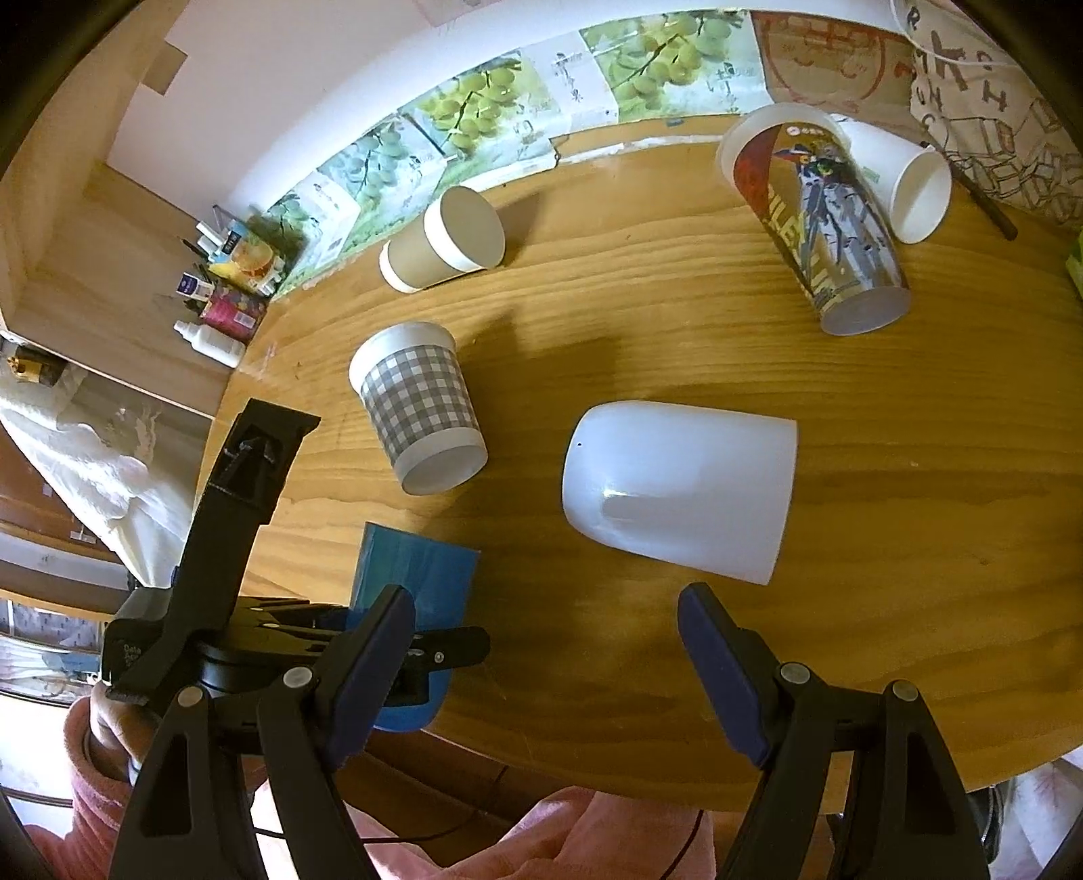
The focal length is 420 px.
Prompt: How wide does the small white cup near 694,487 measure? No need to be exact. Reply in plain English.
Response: The small white cup near 694,487 measures 0.06 m across.

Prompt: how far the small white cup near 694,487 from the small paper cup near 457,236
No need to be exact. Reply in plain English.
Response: The straight-line distance between the small white cup near 694,487 and the small paper cup near 457,236 is 0.22 m.

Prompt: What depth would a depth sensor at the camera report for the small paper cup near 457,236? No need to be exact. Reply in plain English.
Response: The distance from the camera to the small paper cup near 457,236 comes out to 0.24 m.

